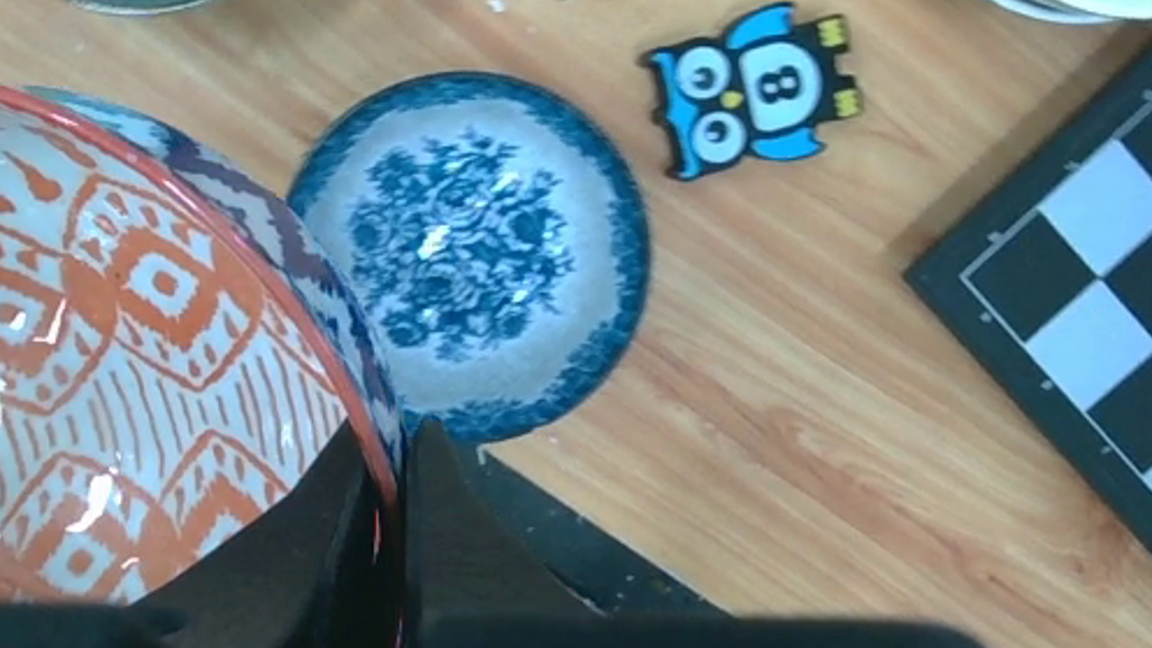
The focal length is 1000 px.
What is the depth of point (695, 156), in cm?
35.1
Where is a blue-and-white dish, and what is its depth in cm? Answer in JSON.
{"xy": [468, 252], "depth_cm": 36.4}
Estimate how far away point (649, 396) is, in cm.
38.4
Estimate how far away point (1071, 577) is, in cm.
39.9
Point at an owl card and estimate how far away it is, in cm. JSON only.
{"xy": [751, 91], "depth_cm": 34.7}
